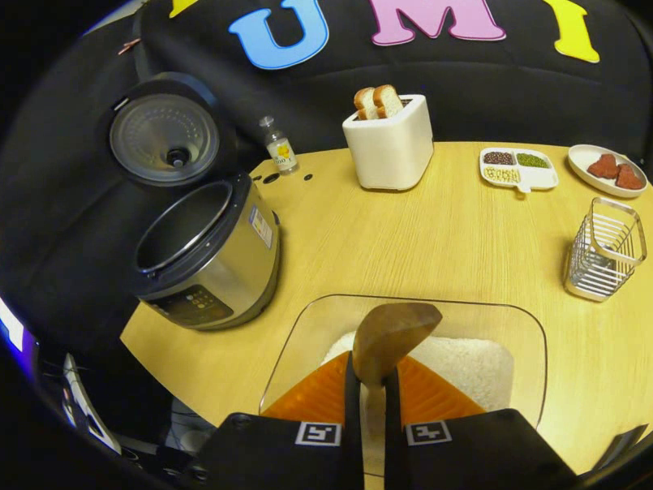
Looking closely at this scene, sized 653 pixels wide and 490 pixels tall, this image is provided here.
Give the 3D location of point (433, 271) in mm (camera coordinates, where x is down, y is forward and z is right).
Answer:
(41, 329, 143)

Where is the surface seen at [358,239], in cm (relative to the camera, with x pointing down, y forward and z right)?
(-1.0, 43.3, 5.3)

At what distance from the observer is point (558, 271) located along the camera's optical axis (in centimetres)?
23.9

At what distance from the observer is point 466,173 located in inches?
18.11

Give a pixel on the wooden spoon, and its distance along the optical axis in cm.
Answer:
(391, 339), 9.5 cm

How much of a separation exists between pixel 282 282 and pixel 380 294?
0.17 metres

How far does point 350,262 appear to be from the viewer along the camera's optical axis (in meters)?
0.40

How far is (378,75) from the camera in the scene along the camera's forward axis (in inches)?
22.28

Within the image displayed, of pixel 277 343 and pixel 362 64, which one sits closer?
pixel 277 343

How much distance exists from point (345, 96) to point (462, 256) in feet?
2.05

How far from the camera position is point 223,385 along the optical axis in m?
0.31

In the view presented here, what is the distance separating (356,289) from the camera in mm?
358

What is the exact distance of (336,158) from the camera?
711 millimetres

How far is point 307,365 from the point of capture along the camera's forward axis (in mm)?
290

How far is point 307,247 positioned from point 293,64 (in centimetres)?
62.7

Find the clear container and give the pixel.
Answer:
(530, 331)

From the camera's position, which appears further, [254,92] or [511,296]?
[254,92]

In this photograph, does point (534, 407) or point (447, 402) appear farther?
point (534, 407)

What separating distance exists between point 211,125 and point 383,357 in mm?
394

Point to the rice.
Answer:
(466, 367)
